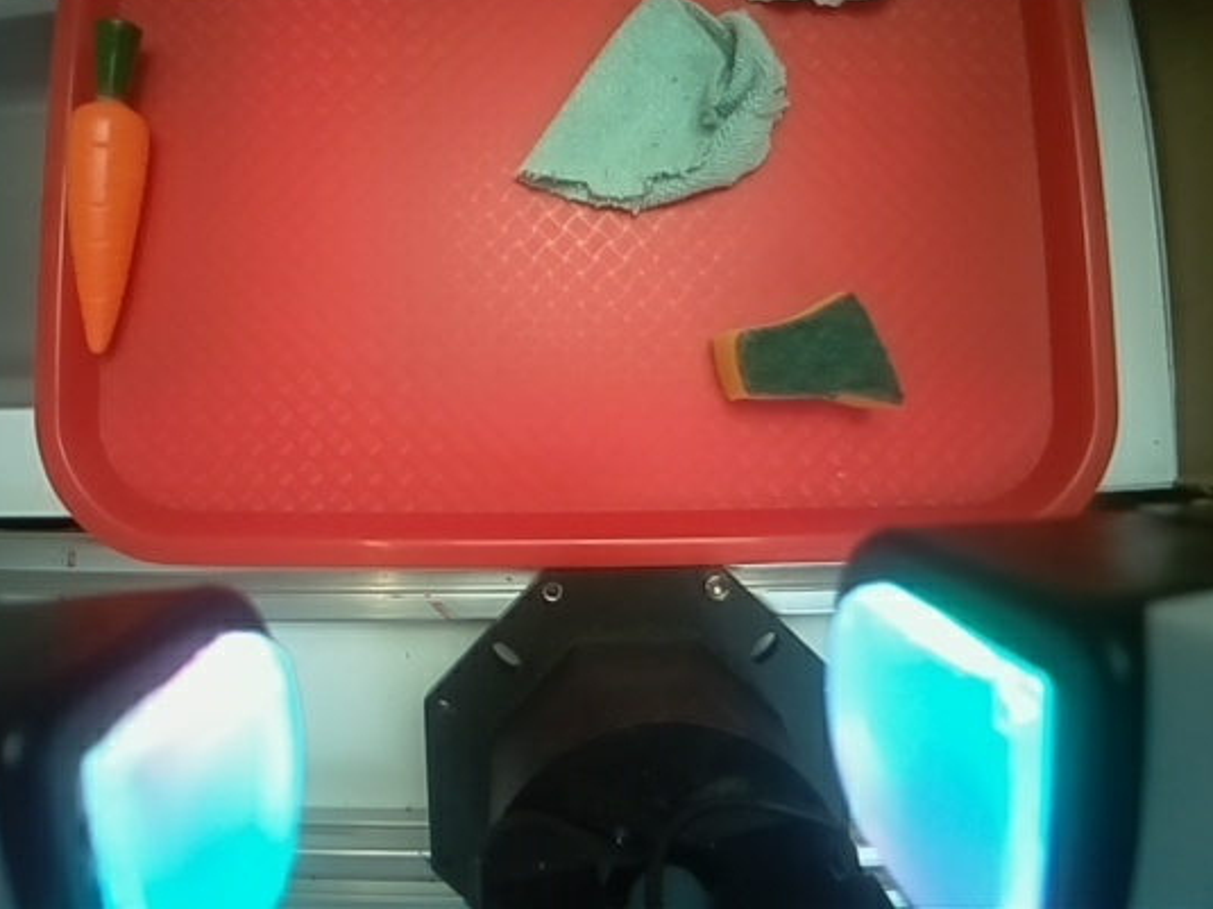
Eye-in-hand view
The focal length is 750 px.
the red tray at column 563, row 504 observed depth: 28.4cm
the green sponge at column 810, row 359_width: 3.2cm
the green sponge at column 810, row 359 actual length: 6.0cm
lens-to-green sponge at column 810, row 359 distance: 25.9cm
